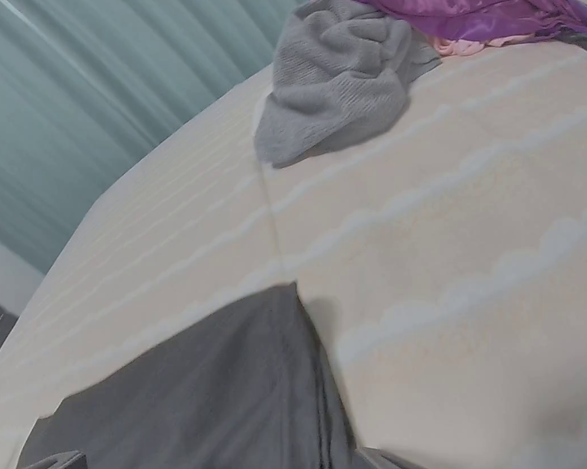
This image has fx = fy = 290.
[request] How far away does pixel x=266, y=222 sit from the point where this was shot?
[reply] 251 mm
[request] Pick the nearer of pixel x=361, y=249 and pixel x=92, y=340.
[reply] pixel x=361, y=249
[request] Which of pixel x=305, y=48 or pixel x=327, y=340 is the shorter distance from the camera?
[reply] pixel x=327, y=340
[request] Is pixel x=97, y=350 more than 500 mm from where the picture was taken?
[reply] no
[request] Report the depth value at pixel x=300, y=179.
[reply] 276 mm
